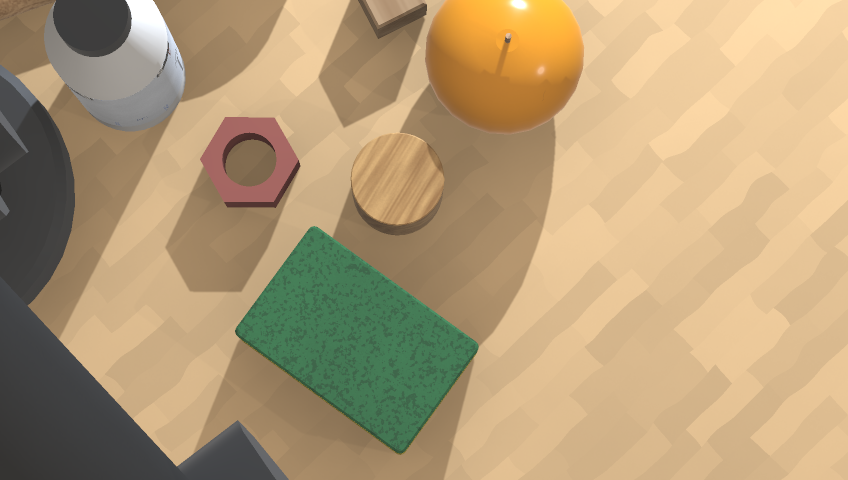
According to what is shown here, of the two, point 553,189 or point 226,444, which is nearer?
point 226,444

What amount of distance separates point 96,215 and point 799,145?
0.323 m

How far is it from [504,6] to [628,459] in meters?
0.213

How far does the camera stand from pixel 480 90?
1.031 m

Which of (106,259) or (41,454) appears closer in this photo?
(41,454)

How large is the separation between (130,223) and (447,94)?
16.0 cm

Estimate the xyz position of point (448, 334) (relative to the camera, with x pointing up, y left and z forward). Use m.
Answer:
(-0.042, -0.011, 1.042)

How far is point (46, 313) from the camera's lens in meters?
1.077

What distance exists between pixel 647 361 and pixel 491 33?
16.9cm

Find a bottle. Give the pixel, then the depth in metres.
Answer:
[116,60], 0.970 metres

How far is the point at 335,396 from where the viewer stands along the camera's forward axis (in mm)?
1039

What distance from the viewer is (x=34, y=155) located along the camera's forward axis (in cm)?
105.0

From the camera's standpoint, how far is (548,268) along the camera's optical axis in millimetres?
1081

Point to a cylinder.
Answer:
[397, 183]

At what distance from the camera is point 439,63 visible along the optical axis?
1040mm

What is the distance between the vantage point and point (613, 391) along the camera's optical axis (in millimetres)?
1075

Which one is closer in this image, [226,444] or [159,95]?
[226,444]

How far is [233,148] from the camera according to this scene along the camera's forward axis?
42.77 inches

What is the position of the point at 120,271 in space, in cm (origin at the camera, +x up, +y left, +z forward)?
(-1.4, 13.8, 108.0)
